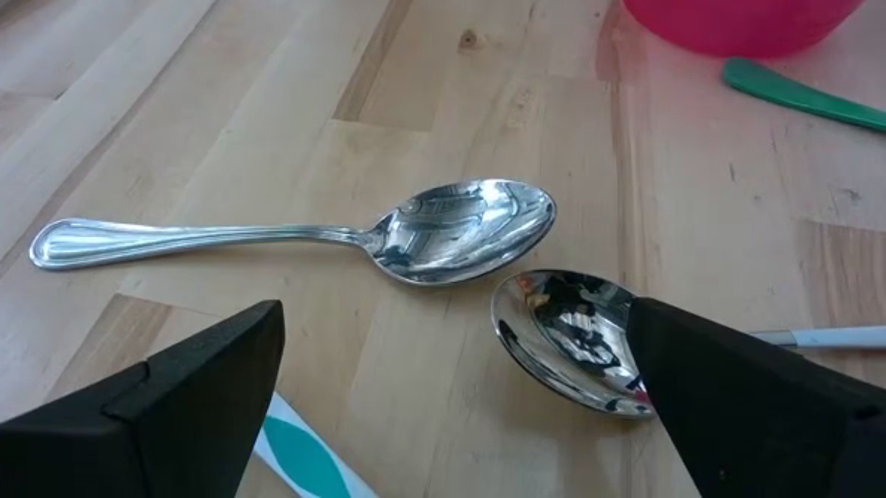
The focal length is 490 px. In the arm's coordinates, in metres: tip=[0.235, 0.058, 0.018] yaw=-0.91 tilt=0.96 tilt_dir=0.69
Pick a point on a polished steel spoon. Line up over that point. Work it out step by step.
Polished steel spoon: at (460, 230)
Where the gripper would land: (453, 378)
Offset right in the picture ≈ 0.004 m
Offset up in the picture ≈ 0.041 m
Picture right, in the arm's axes = (cos(yaw), sin(yaw)) = (cos(-0.91), sin(-0.91)) = (0.614, -0.790)
Picture up, in the arm's axes = (-sin(yaw), cos(yaw)) = (0.790, 0.614)
Move = offset right × picture right + offset up × picture up = 0.004 × (0.614, -0.790) + 0.041 × (0.790, 0.614) = (0.035, 0.022) m
Target = tip + move = (0.235, 0.058) + (0.035, 0.022) = (0.270, 0.080) m
Distance to move = √(0.035² + 0.022²) = 0.041 m
Lined up to begin with (within 0.02 m)? 0.041 ≥ 0.02, so no
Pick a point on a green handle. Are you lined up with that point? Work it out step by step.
Green handle: at (748, 78)
Where the gripper would land: (453, 378)
Offset right in the picture ≈ 0.136 m
Offset up in the picture ≈ 0.129 m
Picture right, in the arm's axes = (cos(yaw), sin(yaw)) = (cos(-0.91), sin(-0.91)) = (0.614, -0.790)
Picture up, in the arm's axes = (-sin(yaw), cos(yaw)) = (0.790, 0.614)
Move = offset right × picture right + offset up × picture up = 0.136 × (0.614, -0.790) + 0.129 × (0.790, 0.614) = (0.185, -0.028) m
Target = tip + move = (0.235, 0.058) + (0.185, -0.028) = (0.420, 0.030) m
Distance to move = √(0.185² + (-0.028)²) = 0.187 m
Lined up (within 0.02 m)? 0.187 ≥ 0.02, so no
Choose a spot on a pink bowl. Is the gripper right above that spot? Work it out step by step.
Pink bowl: at (748, 8)
Where the gripper would land: (453, 378)
Offset right in the picture ≈ 0.123 m
Offset up in the picture ≈ 0.134 m
Picture right, in the arm's axes = (cos(yaw), sin(yaw)) = (cos(-0.91), sin(-0.91)) = (0.614, -0.790)
Picture up, in the arm's axes = (-sin(yaw), cos(yaw)) = (0.790, 0.614)
Move = offset right × picture right + offset up × picture up = 0.123 × (0.614, -0.790) + 0.134 × (0.790, 0.614) = (0.181, -0.015) m
Target = tip + move = (0.235, 0.058) + (0.181, -0.015) = (0.416, 0.043) m
Distance to move = √(0.181² + (-0.015)²) = 0.182 m
Lined up (within 0.02 m)? 0.182 ≥ 0.02, so no
